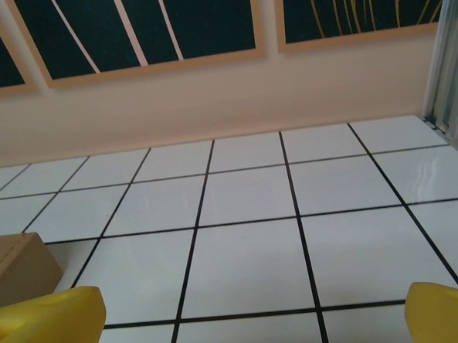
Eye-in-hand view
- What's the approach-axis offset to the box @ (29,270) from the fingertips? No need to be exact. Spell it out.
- One hundred ten millimetres.
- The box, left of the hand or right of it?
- Left.
